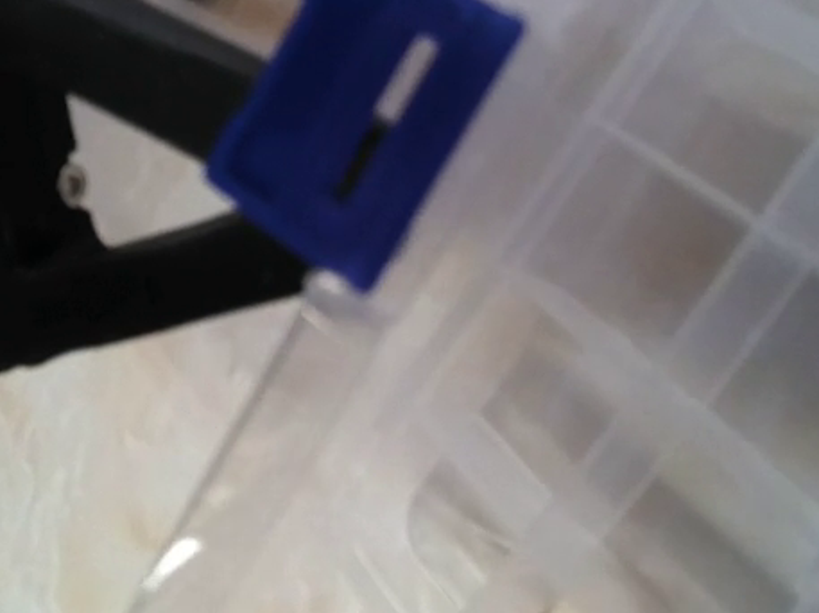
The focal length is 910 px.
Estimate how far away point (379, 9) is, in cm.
7.8
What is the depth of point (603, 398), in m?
0.132
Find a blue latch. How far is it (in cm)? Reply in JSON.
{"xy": [330, 172], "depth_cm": 8.6}
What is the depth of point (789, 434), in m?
0.111
